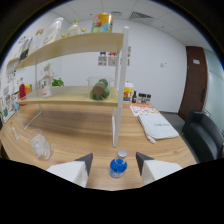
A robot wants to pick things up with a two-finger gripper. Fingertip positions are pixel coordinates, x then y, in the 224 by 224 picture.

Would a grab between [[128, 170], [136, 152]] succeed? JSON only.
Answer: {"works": false, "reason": "slips"}

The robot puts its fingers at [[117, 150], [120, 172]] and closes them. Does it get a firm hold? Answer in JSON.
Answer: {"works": true}

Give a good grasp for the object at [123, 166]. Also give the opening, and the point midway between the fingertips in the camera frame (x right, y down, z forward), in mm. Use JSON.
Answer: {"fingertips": [[110, 157], [128, 165]], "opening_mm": 43, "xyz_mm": [15, 102, 161]}

